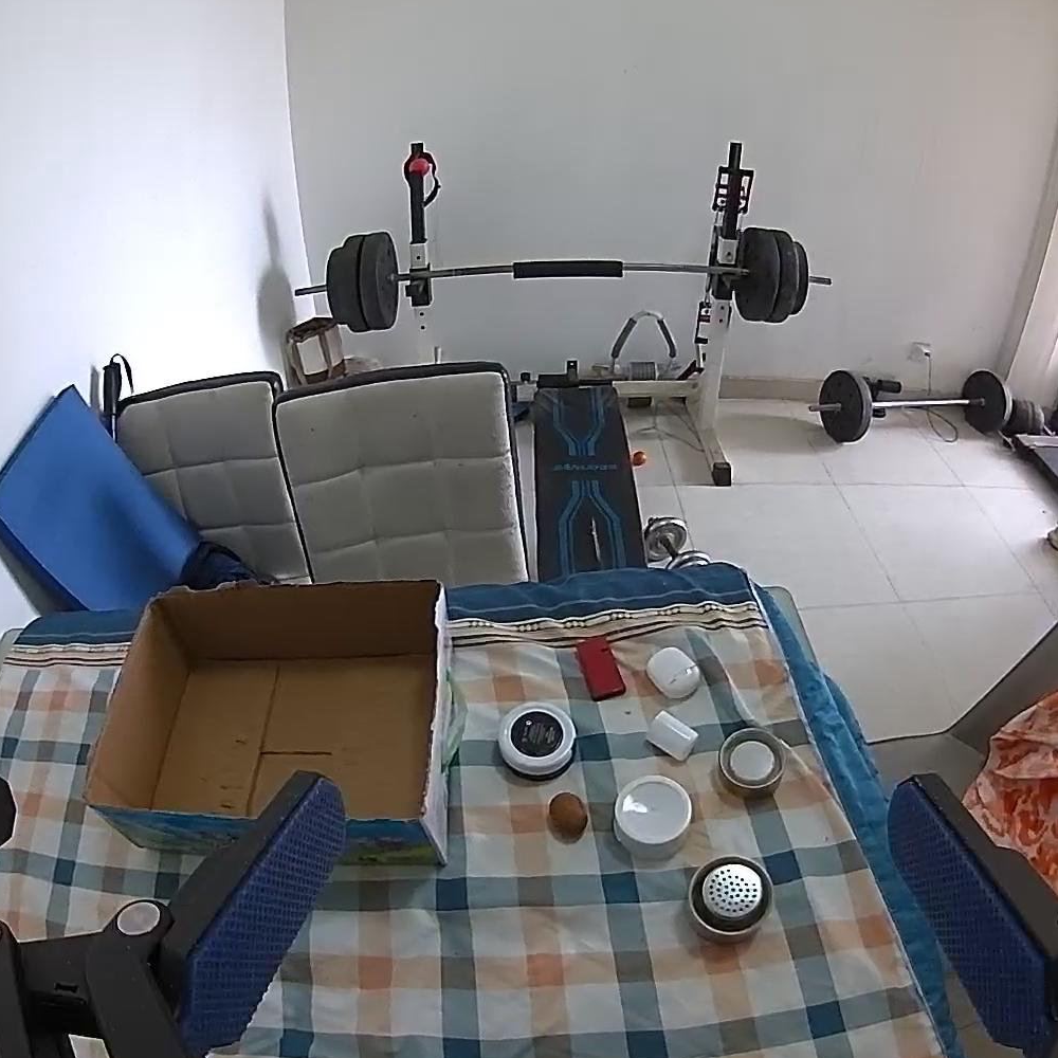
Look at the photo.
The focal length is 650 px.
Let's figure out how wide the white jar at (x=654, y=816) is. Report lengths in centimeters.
6.8cm

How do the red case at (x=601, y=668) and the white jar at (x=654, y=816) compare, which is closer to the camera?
The white jar

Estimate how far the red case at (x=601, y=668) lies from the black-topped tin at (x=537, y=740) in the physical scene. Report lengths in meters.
0.113m

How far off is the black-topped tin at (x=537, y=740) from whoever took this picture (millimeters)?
595mm

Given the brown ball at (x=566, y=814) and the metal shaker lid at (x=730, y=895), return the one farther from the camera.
The brown ball

